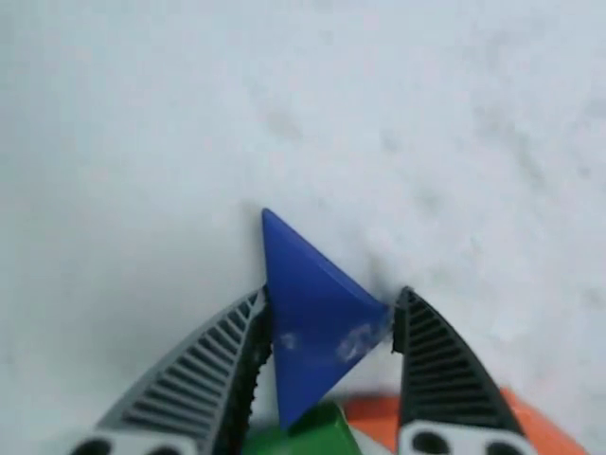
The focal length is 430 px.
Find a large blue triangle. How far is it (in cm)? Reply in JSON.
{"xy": [329, 321], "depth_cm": 11.6}
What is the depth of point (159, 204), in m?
0.117
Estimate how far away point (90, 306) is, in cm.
12.7
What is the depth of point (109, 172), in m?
0.115
